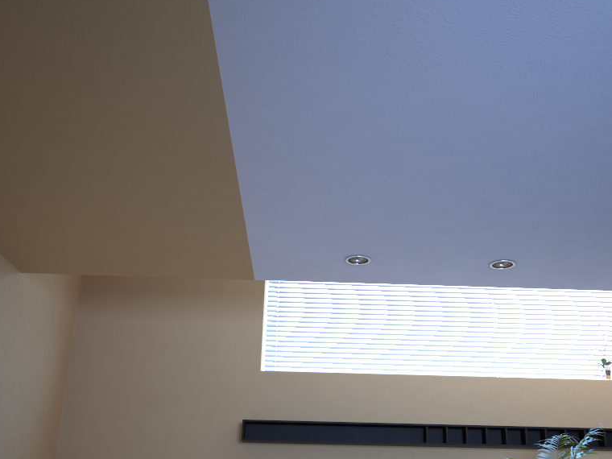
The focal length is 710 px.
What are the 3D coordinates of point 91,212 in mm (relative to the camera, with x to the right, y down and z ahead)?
(-1534, -121, 5167)

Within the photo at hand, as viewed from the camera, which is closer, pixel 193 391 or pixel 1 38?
pixel 1 38

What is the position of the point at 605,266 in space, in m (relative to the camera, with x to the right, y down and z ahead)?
(2.50, 0.30, 5.88)

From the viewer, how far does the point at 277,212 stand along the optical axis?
5069 millimetres

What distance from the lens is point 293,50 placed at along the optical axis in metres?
3.37

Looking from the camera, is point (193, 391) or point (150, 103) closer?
point (150, 103)

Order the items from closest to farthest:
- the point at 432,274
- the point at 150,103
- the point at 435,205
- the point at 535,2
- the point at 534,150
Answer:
the point at 535,2 < the point at 150,103 < the point at 534,150 < the point at 435,205 < the point at 432,274

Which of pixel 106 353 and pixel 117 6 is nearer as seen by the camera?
pixel 117 6

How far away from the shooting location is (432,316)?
8436mm

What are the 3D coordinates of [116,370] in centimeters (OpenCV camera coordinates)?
(-207, 154, 780)

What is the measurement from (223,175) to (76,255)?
207 cm

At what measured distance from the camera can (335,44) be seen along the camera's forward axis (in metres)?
3.32

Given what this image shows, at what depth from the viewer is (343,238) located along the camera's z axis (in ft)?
18.0

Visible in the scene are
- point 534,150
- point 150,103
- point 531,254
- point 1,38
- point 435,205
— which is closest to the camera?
point 1,38

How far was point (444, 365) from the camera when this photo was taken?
323 inches

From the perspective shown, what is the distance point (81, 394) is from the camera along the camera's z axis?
303 inches

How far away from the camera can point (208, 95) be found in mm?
3742

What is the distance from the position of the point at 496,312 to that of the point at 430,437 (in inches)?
72.2

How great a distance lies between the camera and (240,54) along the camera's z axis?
3.41 m

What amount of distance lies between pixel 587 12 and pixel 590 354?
614cm

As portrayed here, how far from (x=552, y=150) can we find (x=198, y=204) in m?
2.36

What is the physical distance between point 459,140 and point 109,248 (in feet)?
10.2

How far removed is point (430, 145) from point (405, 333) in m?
4.57
